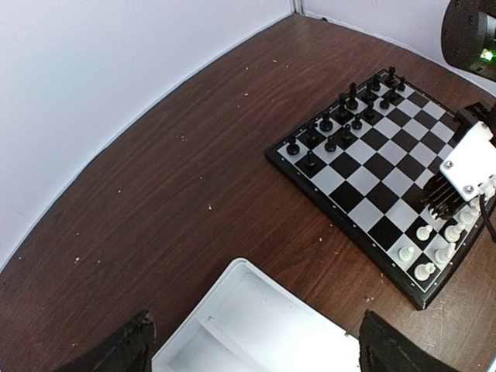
Q1. Fingertips: closer than 0.6 metres to the board at pixel 366,184?
(A) No (B) Yes
A1. B

Q2. you're the gripper. is the white pawn at pixel 422,270 less than 0.09 metres from your fingertips?
(A) Yes (B) No
A2. B

Q3. The white tray at pixel 249,325: nearer than 0.15 metres to the end effector's fingertips?
(A) Yes (B) No
A3. B

